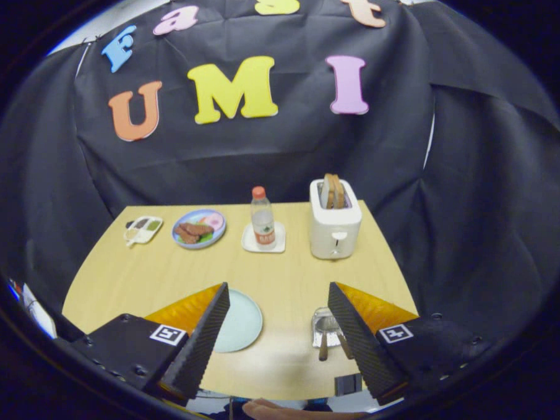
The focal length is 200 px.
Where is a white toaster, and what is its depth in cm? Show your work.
Location: (335, 226)
Edges: (312, 218), (361, 218)
Size in the image = 361 - 312 = 49 px
Actual size ≈ 11.5 cm
Depth = focal length × actual size / size in the image = 200 × 11.5 / 49 = 46.9 cm
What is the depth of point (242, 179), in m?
0.856
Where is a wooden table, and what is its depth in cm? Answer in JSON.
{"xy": [287, 271], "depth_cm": 51.7}
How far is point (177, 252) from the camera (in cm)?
58.5
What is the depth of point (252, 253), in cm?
58.1
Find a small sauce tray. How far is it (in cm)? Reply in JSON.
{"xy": [143, 229], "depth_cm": 65.0}
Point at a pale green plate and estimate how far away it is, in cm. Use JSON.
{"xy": [242, 322], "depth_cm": 37.6}
